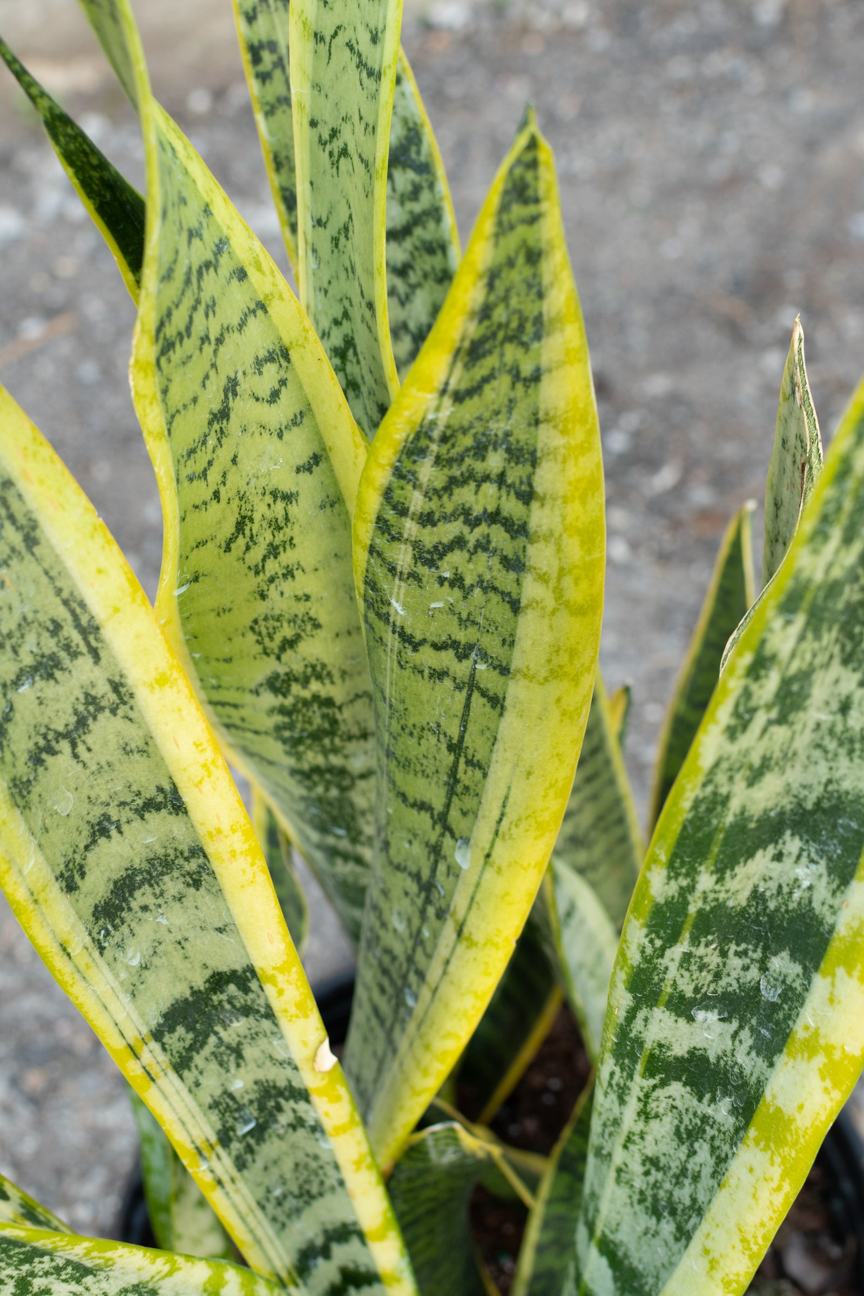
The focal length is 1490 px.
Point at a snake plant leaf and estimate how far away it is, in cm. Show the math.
Location: (470, 636)
Edges: (393, 1158), (533, 123)
Span in the image = sqrt((533 - 393)^2 + (1158 - 123)^2) = 1044 px
Actual span ≈ 30.0 cm
Distance = focal length * actual span / span in the image = 1490 * 30.0 / 1044 = 42.8 cm
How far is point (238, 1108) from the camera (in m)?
0.472
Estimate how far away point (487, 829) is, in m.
0.450
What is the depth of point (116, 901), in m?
0.442
